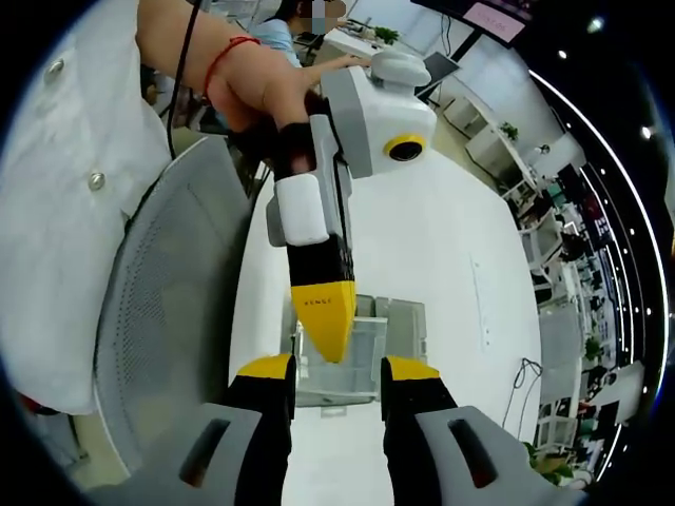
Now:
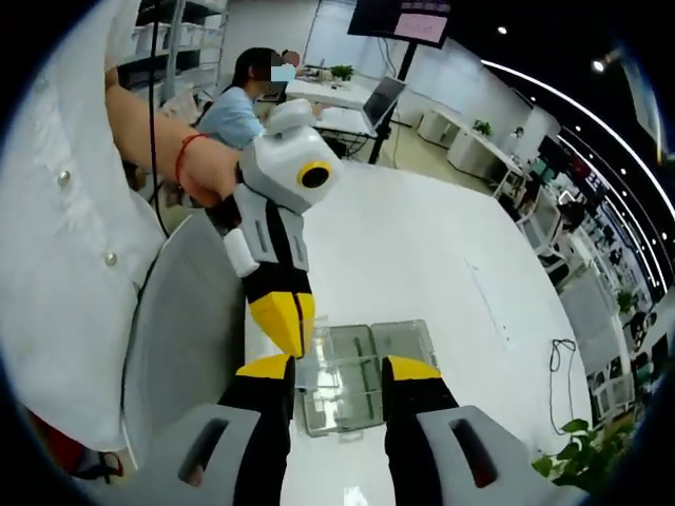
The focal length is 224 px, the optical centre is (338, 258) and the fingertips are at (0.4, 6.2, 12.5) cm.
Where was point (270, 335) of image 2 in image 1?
[311, 328]
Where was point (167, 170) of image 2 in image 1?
[192, 73]
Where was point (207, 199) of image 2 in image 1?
[238, 120]
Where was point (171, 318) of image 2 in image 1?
[161, 255]
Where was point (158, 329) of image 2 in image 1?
[145, 268]
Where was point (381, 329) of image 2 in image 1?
[383, 304]
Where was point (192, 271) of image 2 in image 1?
[195, 201]
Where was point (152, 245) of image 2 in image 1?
[154, 164]
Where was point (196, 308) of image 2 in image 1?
[192, 244]
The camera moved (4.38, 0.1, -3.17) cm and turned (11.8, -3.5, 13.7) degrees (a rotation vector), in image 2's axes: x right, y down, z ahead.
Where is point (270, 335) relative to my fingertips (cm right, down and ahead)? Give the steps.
Same point in image 1: (311, 328)
Lens distortion: too large to triangulate
Depth by eye ≈ 13.9 cm
Right of the camera ≈ -4.6 cm
Down from the camera ≈ 5.2 cm
Offset = (right, down, depth) − fingertips = (-4.6, 5.2, 13.9) − (0.4, 6.2, 12.5) = (-5.0, -1.0, 1.4) cm
Would closing now pinch that exact spot? maybe
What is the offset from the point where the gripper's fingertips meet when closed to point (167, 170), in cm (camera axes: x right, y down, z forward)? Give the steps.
Same point in image 1: (192, 73)
Lens distortion: large, but it has little effect on this depth
Without the rotation = (192, 73) rotated by (-11.8, 3.5, -13.7) degrees = (197, 175)
Parallax in x = 197 − 167 = 30 px
Pixels from centre = 197 − 338 = -141 px
Depth = (focal length × move right − pixels from centre × move ahead) ÷ parallax = (224 × 4.38 − (-141) × (-3.17)) ÷ 30 = (981.12 − 446.97) ÷ 30 = 534.15 ÷ 30 = 17.8 cm
Right of the camera ≈ -18.8 cm
Down from the camera ≈ -9.7 cm
Offset = (right, down, depth) − fingertips = (-18.8, -9.7, 17.8) − (0.4, 6.2, 12.5) = (-19.2, -15.9, 5.3) cm
Would closing now pinch that exact spot? no
